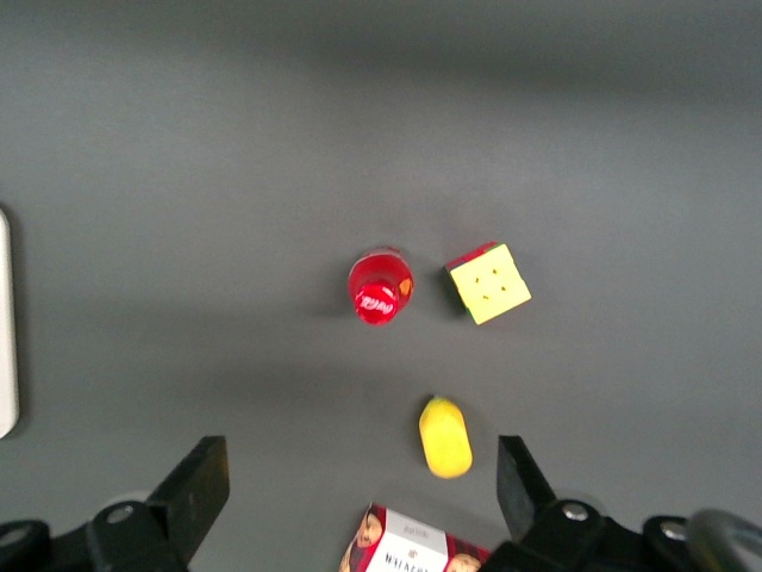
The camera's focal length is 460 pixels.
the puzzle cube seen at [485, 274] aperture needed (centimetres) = 5.7
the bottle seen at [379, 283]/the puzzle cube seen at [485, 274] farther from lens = puzzle cube
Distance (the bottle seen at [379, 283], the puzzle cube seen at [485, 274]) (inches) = 5.9
